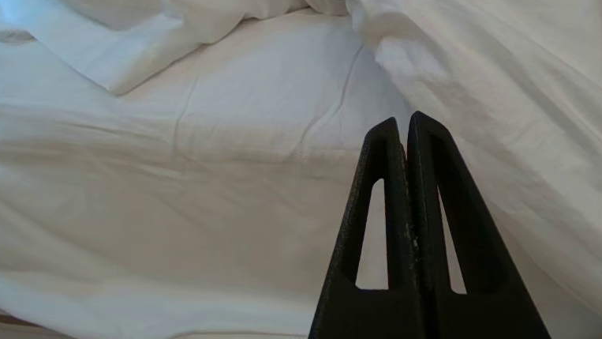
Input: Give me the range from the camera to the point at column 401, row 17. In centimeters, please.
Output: Around 26 cm.
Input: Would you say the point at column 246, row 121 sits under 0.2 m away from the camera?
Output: no
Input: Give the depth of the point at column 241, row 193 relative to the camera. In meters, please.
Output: It's roughly 0.40 m from the lens.
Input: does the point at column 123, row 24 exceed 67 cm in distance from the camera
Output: no
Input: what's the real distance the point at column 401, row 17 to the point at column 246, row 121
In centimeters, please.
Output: 15 cm or so.
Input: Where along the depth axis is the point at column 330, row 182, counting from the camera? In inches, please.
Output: 15 in from the camera.
